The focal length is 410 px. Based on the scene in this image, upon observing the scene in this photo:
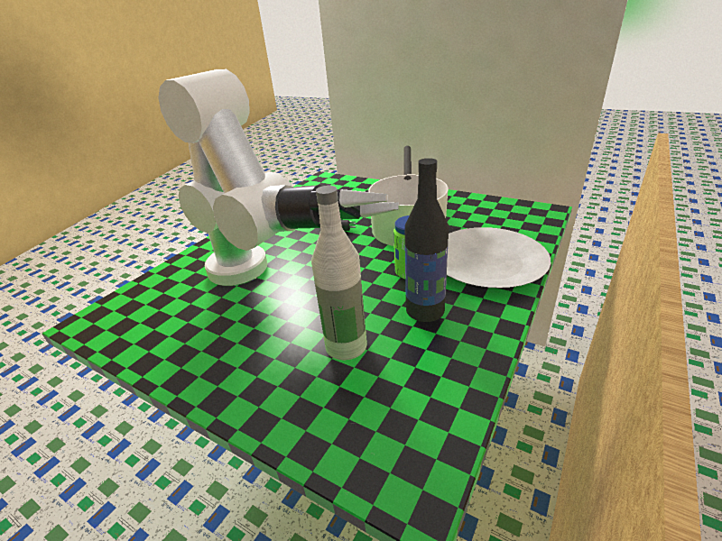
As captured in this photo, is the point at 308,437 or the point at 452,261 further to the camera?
the point at 452,261

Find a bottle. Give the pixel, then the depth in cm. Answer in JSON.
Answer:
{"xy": [426, 249], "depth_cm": 69.5}

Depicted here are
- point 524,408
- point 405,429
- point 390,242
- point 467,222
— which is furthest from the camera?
point 524,408

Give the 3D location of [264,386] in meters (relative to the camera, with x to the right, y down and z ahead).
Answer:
(-0.159, 0.192, 0.679)

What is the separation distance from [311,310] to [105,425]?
108.5 cm

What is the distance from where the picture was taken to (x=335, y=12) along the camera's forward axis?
1.333 metres

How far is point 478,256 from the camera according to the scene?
0.954 meters

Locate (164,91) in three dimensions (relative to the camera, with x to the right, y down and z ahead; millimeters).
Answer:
(-343, -313, 716)

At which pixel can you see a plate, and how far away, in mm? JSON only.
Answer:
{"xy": [495, 257], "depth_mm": 946}

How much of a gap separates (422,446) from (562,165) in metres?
1.003

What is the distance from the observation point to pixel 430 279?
728 mm

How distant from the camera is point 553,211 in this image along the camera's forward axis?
1.125 m

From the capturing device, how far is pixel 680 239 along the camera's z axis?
84.57 inches

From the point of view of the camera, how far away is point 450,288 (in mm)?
867

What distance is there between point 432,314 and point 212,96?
555 millimetres

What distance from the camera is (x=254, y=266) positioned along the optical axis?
937 millimetres

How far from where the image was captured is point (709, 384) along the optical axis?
1382 mm

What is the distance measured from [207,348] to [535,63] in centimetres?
110.8

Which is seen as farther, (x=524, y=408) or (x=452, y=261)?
(x=524, y=408)
